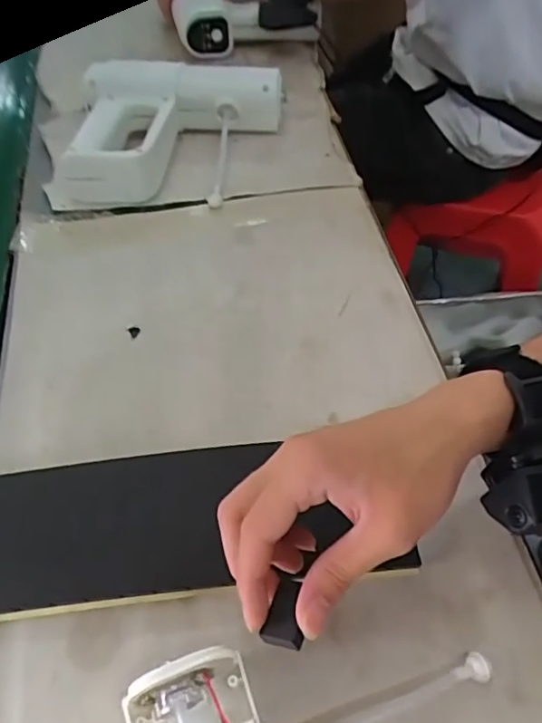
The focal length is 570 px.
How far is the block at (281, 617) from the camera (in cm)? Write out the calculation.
Endpoints: (300, 582), (275, 645)
Real span ~ 3.3 cm
Apparent span = sqrt((300 - 275)**2 + (645 - 582)**2) = 68 px
Distance from the camera = focal length * real span / apparent span = 570 * 3.3 / 68 = 27.7 cm
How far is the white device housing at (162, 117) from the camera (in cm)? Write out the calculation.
Endpoints: (52, 207), (278, 70)
Real span ~ 26.9 cm
Apparent span = sqrt((278 - 52)**2 + (207 - 70)**2) = 264 px
Distance from the camera = focal length * real span / apparent span = 570 * 26.9 / 264 = 58.1 cm
